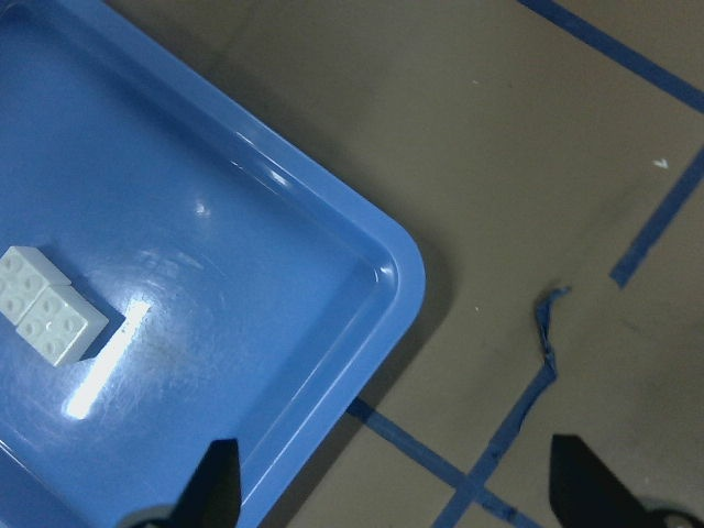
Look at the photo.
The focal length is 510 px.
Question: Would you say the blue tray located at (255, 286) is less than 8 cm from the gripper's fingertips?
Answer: no

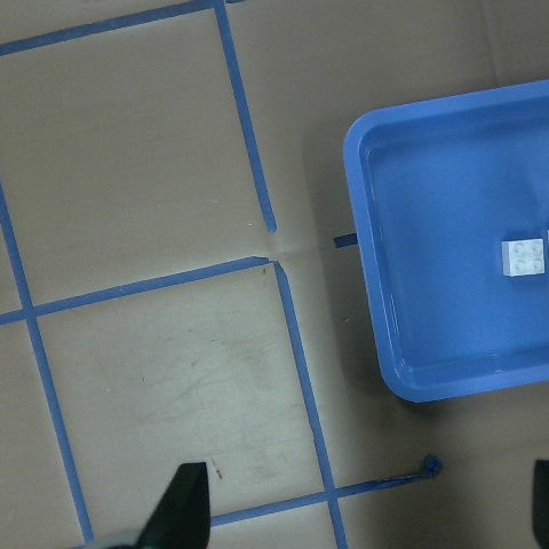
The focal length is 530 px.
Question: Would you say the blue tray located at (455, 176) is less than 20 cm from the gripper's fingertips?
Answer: no

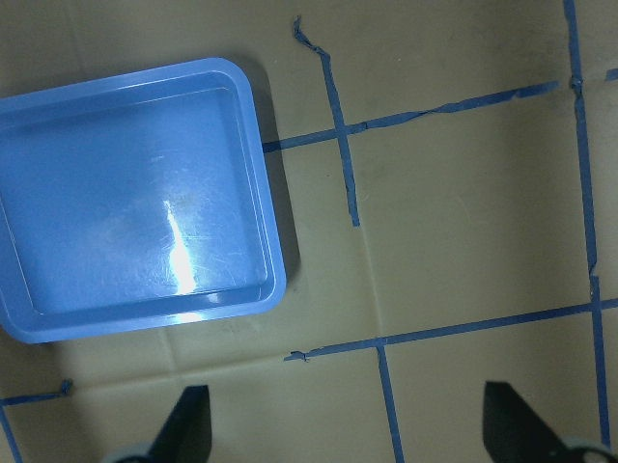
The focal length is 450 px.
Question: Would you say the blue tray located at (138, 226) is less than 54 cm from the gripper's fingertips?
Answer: yes

